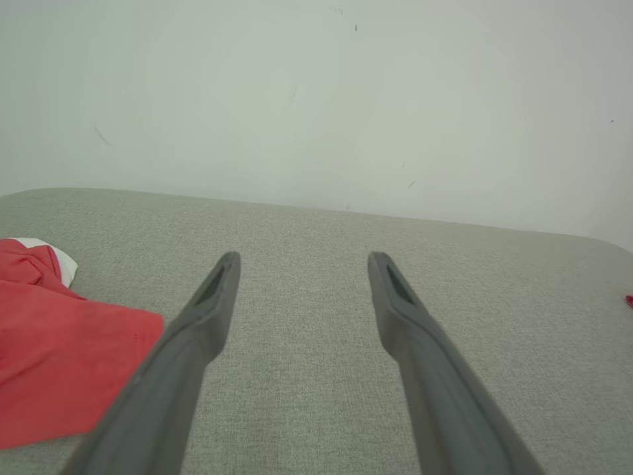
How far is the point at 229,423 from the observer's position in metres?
0.20

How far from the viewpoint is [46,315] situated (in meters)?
0.18

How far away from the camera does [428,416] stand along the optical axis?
6.4 cm

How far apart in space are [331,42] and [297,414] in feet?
1.65

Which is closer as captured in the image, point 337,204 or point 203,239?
point 203,239

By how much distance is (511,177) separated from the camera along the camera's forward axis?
674 millimetres

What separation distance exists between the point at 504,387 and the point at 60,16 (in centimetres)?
68.9

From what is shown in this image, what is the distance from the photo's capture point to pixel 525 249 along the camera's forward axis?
48.3 centimetres

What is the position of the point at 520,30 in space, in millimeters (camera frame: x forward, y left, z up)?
(524, -336, 341)

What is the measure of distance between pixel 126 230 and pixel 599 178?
910 mm

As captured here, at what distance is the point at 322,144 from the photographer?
577mm

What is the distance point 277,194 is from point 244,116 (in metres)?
0.16

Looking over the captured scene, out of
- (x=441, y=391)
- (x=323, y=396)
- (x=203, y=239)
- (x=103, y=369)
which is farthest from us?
(x=203, y=239)

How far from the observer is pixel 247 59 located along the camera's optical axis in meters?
0.48

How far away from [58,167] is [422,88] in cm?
64.5

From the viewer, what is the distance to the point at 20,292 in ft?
0.66

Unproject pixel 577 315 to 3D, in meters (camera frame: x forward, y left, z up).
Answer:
(0.359, -0.284, -0.085)

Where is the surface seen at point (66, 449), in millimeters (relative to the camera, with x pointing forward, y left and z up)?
(170, 140, -120)

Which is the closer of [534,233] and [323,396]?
[323,396]

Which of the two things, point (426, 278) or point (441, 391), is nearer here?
point (441, 391)

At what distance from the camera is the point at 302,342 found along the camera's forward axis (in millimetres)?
255

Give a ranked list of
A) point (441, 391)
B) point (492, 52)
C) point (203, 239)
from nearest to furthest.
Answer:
1. point (441, 391)
2. point (203, 239)
3. point (492, 52)

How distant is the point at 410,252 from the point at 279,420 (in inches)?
10.05
